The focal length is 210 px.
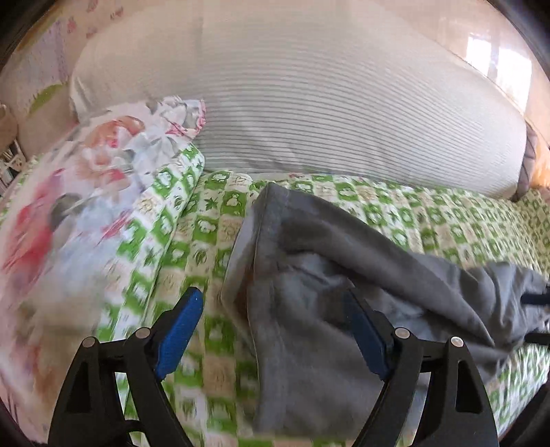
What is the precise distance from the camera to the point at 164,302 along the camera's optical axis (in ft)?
0.747

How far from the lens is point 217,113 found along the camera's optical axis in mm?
334

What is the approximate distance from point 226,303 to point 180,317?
0.489 feet

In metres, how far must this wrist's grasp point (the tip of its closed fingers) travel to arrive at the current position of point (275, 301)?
0.073

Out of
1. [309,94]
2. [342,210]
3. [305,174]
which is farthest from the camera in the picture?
[305,174]

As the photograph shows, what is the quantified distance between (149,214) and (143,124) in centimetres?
11.1

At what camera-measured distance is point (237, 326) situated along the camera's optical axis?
0.213 m

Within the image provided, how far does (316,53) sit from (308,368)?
42.8cm

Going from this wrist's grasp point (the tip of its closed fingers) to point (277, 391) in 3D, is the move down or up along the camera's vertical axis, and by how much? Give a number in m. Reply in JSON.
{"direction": "down", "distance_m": 0.103}

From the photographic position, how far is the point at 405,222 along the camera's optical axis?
0.327 metres

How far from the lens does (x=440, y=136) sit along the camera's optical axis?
1.128 ft

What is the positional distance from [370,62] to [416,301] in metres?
0.383

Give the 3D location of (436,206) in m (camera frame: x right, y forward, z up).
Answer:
(0.340, 0.344, 0.053)

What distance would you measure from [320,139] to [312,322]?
0.331 m

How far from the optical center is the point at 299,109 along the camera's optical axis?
0.332m

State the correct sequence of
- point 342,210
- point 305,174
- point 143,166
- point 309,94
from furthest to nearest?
point 305,174, point 309,94, point 342,210, point 143,166

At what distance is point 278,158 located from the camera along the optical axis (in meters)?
0.409

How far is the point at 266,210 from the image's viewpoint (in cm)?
27.7

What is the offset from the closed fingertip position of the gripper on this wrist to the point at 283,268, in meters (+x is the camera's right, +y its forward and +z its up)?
(0.011, 0.092, -0.004)

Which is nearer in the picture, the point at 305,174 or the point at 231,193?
the point at 231,193

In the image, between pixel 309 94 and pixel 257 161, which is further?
pixel 257 161

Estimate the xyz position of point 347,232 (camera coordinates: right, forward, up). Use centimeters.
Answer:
(9.0, 24.7, -0.1)

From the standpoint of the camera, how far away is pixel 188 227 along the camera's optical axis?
0.298 meters

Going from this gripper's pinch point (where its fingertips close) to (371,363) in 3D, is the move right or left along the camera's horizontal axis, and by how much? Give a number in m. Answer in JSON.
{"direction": "right", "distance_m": 0.039}

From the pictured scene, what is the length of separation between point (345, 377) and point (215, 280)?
0.617ft

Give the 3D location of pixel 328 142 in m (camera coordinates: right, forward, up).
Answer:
(0.109, 0.382, 0.175)

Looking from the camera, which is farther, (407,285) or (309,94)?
(309,94)
